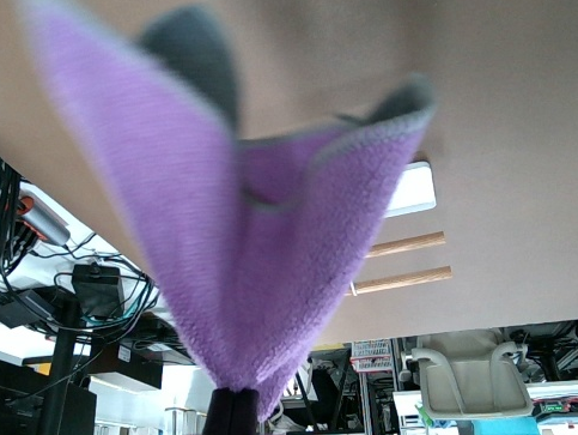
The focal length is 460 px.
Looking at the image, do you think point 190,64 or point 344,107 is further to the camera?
point 344,107

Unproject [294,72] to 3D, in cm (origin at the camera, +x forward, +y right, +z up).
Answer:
(45.4, 0.5, 13.9)

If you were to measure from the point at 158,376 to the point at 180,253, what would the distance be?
1185mm

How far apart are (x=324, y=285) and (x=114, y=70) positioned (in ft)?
0.355

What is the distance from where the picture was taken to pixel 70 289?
2.921 ft

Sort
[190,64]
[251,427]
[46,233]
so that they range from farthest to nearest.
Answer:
[46,233] → [190,64] → [251,427]

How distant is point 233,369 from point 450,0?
36.6 cm

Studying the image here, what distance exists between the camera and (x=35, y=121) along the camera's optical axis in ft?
1.644

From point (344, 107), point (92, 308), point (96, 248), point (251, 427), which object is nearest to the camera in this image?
point (251, 427)

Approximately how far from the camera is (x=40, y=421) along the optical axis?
2.836 ft

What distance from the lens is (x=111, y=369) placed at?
1.036 m

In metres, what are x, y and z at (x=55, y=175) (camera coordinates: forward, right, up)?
(0.585, -0.301, 0.054)

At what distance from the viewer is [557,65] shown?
45.4 centimetres

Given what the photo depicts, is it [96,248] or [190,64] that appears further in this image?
[96,248]

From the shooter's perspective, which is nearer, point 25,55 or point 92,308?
point 25,55

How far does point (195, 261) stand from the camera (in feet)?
0.527

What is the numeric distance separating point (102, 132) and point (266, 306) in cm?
8.6

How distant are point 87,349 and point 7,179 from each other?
55.2 centimetres

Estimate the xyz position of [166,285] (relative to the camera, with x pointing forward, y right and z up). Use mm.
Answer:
(160, -43, -24)

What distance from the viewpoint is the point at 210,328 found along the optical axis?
0.507ft

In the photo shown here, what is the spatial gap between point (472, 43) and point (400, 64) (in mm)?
63

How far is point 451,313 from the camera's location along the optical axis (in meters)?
1.039

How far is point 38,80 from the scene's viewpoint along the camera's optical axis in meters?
0.452
